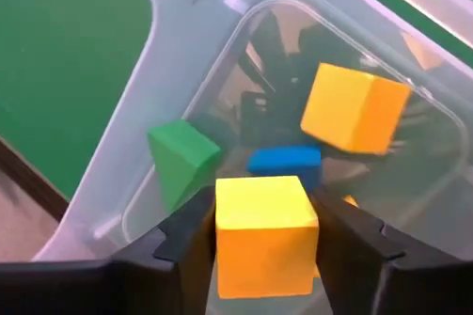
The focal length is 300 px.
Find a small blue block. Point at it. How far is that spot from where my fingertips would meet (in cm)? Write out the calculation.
Where the fingertips would meet: at (265, 198), depth ≈ 10.9 cm
Small blue block: at (279, 161), depth ≈ 14.6 cm
Forward = object depth - fingertip depth = 14.6 - 10.9 = 3.7 cm
Right of the fingertips ≈ 1.1 cm
Down from the fingertips ≈ -1.1 cm
Distance = sqrt(forward^2 + right^2 + down^2) = sqrt(3.7^2 + 1.1^2 + (-1.1)^2) = 4.0 cm
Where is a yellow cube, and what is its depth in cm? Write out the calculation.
Location: (266, 220)
Opposite edges: (264, 177), (269, 296)
Span in the image = sqrt((269 - 264)^2 + (296 - 177)^2) = 119 px
True span ≈ 3.9 cm
Distance from the camera = focal length * true span / span in the image = 300 * 3.9 / 119 = 9.8 cm
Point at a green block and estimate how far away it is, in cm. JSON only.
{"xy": [185, 153], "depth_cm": 14.5}
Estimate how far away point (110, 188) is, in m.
0.199
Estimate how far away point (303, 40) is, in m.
0.140
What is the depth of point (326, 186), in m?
0.158
